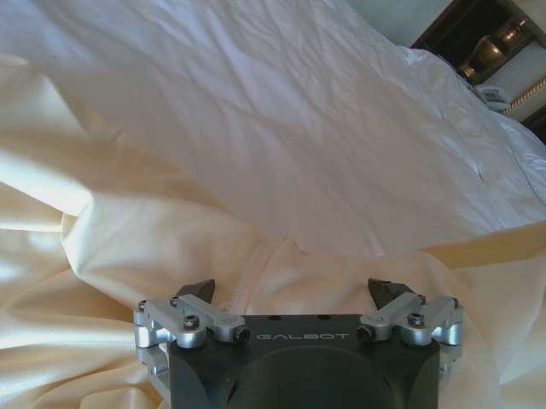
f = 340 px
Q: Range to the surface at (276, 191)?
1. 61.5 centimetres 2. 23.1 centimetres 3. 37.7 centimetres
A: 3. 37.7 centimetres
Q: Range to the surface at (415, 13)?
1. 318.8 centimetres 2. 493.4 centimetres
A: 1. 318.8 centimetres
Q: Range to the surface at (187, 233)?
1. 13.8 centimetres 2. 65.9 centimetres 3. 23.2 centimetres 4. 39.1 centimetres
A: 3. 23.2 centimetres
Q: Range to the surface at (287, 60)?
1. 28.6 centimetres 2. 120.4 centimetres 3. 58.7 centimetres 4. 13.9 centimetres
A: 3. 58.7 centimetres
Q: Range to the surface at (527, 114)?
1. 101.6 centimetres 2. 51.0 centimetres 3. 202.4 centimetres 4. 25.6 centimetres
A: 3. 202.4 centimetres
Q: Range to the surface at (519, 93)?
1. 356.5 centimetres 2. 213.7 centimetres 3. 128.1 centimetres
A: 2. 213.7 centimetres
